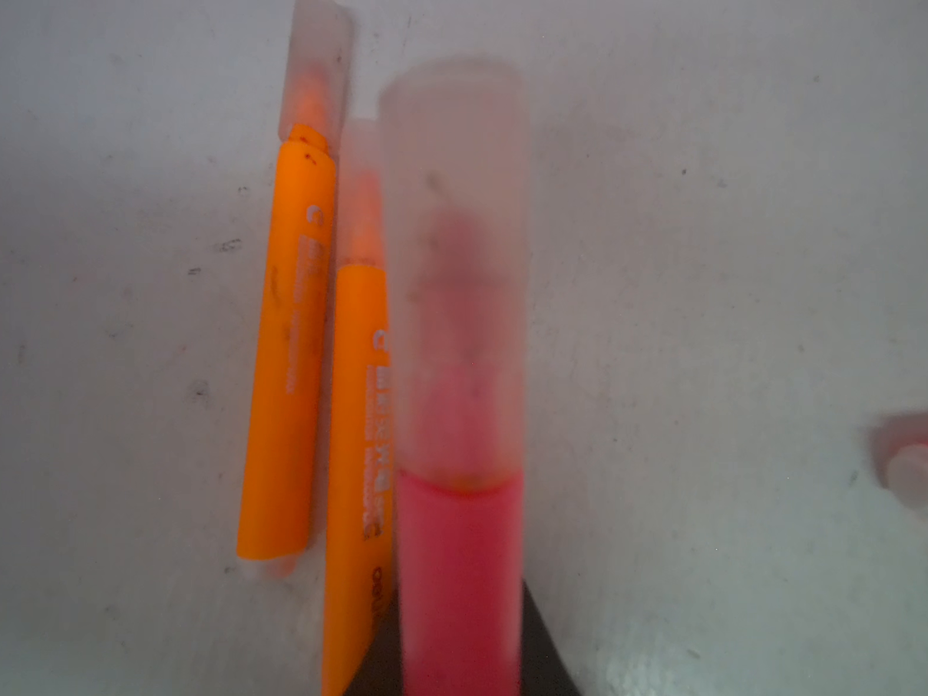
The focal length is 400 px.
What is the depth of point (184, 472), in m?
0.10
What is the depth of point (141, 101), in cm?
11.7
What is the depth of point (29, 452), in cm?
10.5
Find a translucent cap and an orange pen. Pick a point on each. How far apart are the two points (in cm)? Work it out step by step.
Translucent cap: pixel (319, 33), depth ≈ 11.3 cm
Orange pen: pixel (291, 322), depth ≈ 9.5 cm
Offset across the image ≈ 7.8 cm
Depth offset = 11.3 - 9.5 = 1.8 cm
Straight-line distance = sqrt(offset across the image^2 + depth offset^2) = sqrt(7.8^2 + 1.8^2) = 8.0 cm
